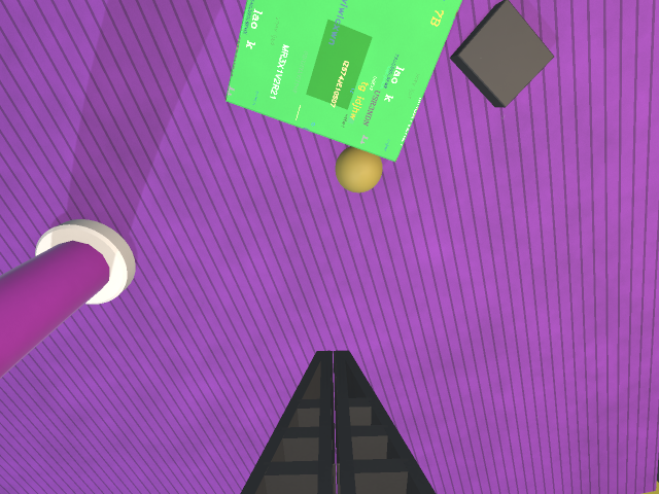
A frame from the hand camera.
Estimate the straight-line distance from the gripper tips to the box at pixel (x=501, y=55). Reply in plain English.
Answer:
Right now, the box at pixel (x=501, y=55) is 29.0 cm from the gripper tips.
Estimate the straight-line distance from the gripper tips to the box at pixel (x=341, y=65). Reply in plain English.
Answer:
Right now, the box at pixel (x=341, y=65) is 18.6 cm from the gripper tips.
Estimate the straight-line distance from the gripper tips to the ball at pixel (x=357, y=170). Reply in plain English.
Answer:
Right now, the ball at pixel (x=357, y=170) is 20.7 cm from the gripper tips.
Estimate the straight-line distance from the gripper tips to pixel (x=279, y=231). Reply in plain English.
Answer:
Right now, pixel (x=279, y=231) is 25.4 cm from the gripper tips.
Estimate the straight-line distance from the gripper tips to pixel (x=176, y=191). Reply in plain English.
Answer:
Right now, pixel (x=176, y=191) is 28.8 cm from the gripper tips.
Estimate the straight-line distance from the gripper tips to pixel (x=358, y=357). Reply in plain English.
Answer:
Right now, pixel (x=358, y=357) is 32.1 cm from the gripper tips.
